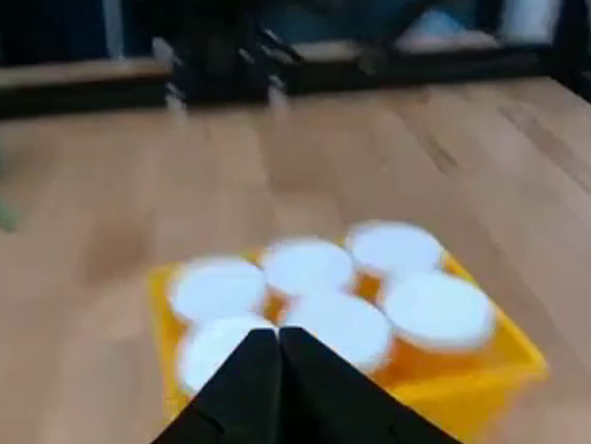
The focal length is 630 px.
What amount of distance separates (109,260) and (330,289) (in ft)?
0.655

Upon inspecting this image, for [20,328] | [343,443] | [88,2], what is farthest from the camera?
[88,2]

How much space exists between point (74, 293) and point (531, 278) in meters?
0.291

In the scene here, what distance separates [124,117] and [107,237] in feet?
0.779

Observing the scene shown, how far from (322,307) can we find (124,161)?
0.342m

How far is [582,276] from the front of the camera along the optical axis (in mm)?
421

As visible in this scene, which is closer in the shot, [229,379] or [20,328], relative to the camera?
[229,379]

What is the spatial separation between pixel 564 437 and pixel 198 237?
259 millimetres

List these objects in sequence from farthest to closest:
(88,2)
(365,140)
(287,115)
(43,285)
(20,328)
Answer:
(88,2)
(287,115)
(365,140)
(43,285)
(20,328)

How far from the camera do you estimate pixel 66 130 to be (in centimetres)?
62.3

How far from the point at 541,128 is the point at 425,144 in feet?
0.368

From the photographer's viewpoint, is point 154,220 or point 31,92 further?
point 31,92

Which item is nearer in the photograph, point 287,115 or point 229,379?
point 229,379

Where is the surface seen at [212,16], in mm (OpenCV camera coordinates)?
(-83, -201, 617)

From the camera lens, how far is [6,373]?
0.331m

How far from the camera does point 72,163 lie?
1.837 ft

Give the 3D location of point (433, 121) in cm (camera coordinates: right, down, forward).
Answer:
(12.9, -9.6, 63.4)

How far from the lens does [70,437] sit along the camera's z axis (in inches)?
11.62

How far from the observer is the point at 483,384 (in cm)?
26.1

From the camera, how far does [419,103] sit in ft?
2.214

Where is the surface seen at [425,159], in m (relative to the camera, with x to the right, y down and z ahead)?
(0.108, -0.052, 0.563)

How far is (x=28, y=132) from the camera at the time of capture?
0.625 m

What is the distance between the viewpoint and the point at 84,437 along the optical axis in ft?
0.970
